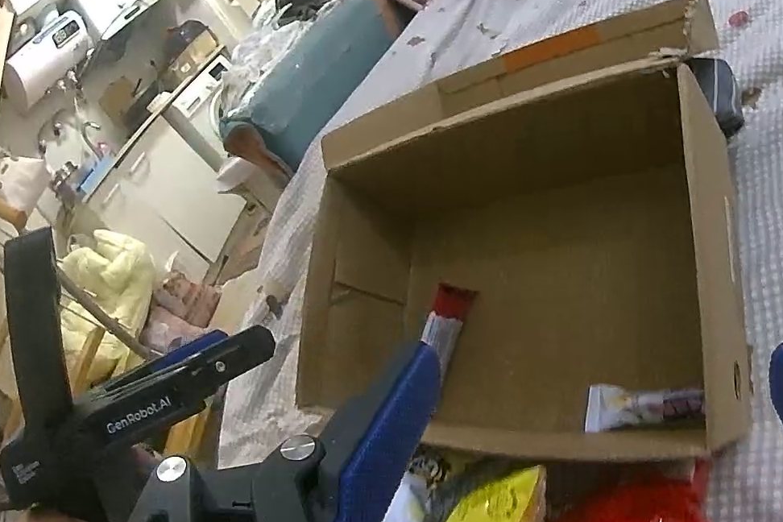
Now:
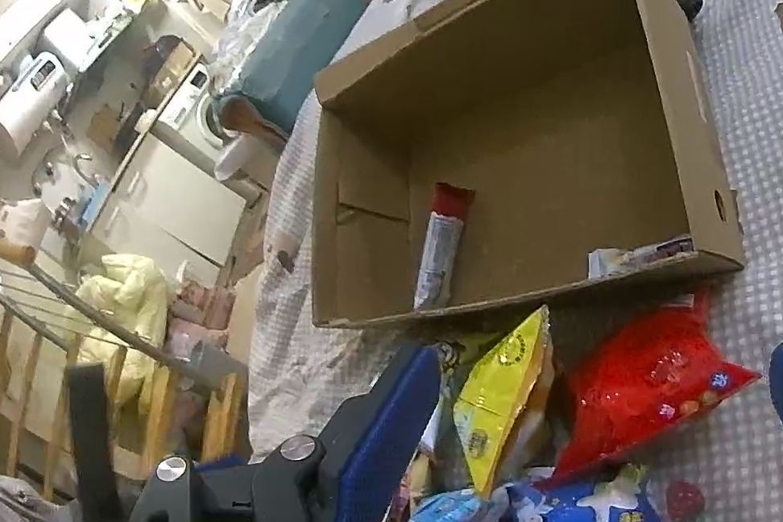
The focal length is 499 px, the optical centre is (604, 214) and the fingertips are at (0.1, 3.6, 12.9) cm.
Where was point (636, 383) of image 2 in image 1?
out of view
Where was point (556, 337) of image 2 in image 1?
[549, 490]
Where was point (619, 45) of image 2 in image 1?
[652, 163]
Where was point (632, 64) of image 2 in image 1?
[662, 187]
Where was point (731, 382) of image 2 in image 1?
out of view
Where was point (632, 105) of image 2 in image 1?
[657, 234]
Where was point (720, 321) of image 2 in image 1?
[718, 486]
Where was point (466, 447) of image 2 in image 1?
out of view
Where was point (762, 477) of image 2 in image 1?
out of view
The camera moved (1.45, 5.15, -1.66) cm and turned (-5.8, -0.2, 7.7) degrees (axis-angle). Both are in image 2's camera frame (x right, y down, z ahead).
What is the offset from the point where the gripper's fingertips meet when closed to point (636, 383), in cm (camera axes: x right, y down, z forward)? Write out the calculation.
In image 1: out of view, so can't triangulate
Estimated depth ≈ 20.1 cm
Right of the camera ≈ 1.4 cm
Down from the camera ≈ 7.1 cm
From the fingertips = (right, down, depth) − fingertips = (1.4, 7.1, 20.1) − (0.1, 3.6, 12.9) = (1.3, 3.5, 7.2) cm
Would the fingertips close on that exact spot? no
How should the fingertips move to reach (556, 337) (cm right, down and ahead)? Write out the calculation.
In image 1: (549, 490)
Lens distortion: too large to triangulate
Estimated depth ≈ 30.2 cm
Right of the camera ≈ -3.0 cm
Down from the camera ≈ 7.6 cm
From the fingertips = (right, down, depth) − fingertips = (-3.0, 7.6, 30.2) − (0.1, 3.6, 12.9) = (-3.1, 4.0, 17.3) cm
Would the fingertips close on that exact spot? no
